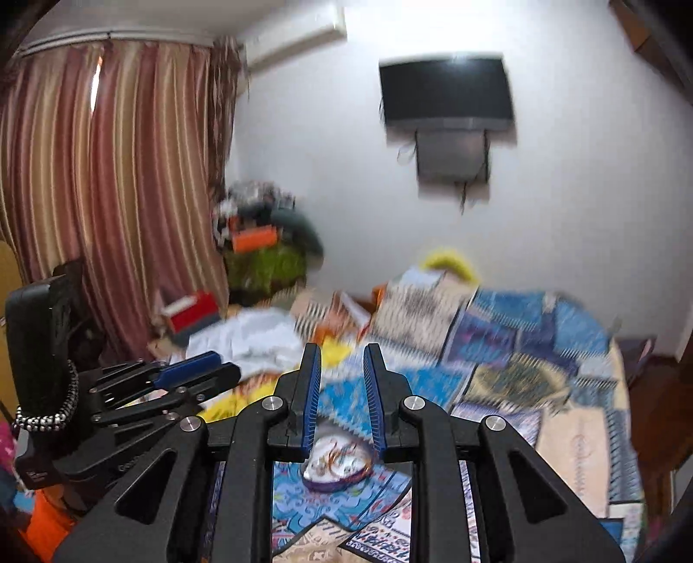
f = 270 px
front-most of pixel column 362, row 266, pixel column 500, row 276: pixel column 500, row 276
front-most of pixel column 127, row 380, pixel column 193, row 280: pixel column 127, row 380
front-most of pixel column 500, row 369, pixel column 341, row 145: pixel column 500, row 369
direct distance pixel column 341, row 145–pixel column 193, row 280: 1.34 metres
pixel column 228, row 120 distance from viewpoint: 1.78 metres
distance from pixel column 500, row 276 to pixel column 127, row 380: 1.62 metres
